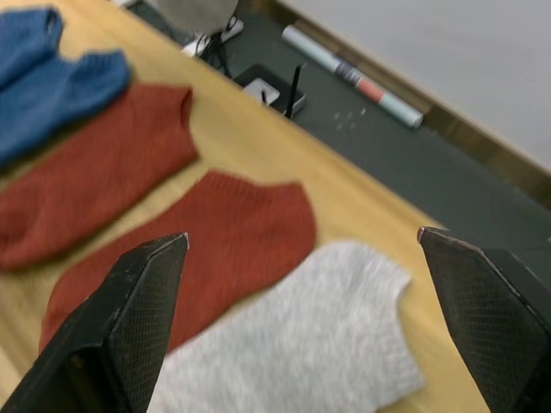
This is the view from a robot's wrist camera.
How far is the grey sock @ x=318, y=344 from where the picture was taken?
around 20.1 centimeters
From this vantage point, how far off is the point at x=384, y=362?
around 19.3 centimeters
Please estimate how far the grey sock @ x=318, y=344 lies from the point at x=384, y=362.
around 3.8 centimeters
